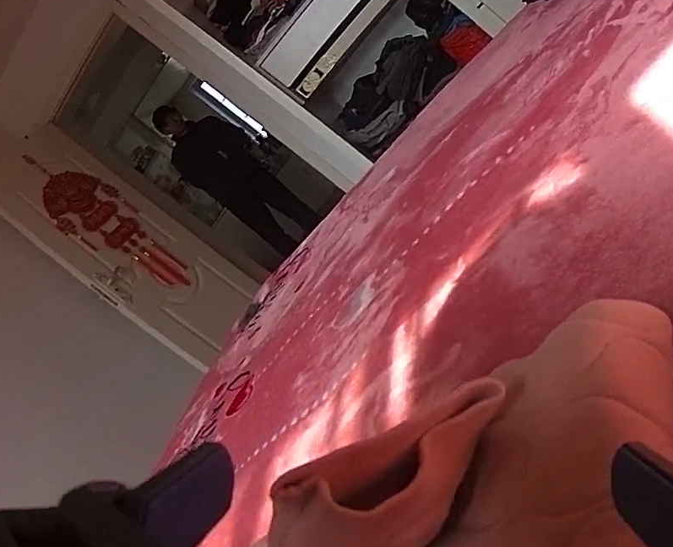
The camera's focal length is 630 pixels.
Input: For my depth test, please say which of the spot at pixel (391, 324) and the spot at pixel (1, 155) is the farther object.
Output: the spot at pixel (1, 155)
Input: nearer the camera? the spot at pixel (553, 263) or the spot at pixel (498, 251)
Output: the spot at pixel (553, 263)
Input: Where along the depth axis is the spot at pixel (87, 528), counting from the camera? Spell it out.
Output: eight centimetres
Input: Judge whether the spot at pixel (574, 213) lies more than 20 centimetres away from the camera.
Output: yes
Input: What's the depth to the spot at pixel (362, 53)? Spell it out.
Output: two hundred fifty-nine centimetres
Input: Q: distance between the spot at pixel (553, 263) and the spot at pixel (362, 53)? Spell it out.
Output: two hundred forty-one centimetres
